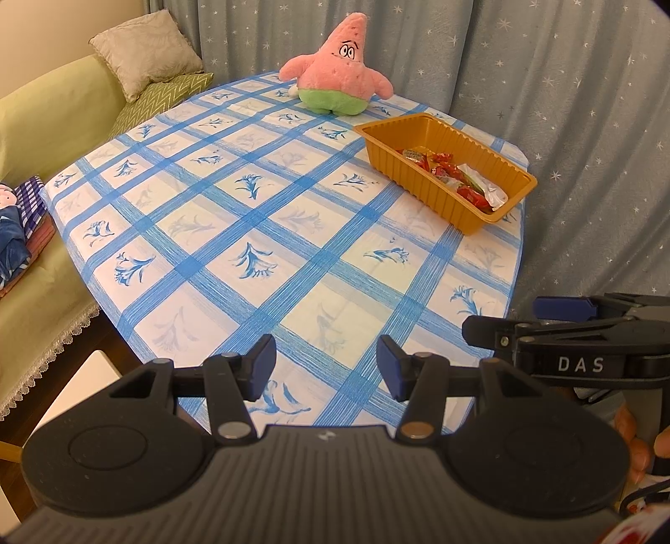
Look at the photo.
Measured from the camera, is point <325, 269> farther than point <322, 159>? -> No
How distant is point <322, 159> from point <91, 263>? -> 41.3 cm
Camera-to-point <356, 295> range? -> 35.0 cm
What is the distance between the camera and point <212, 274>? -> 35.1 cm
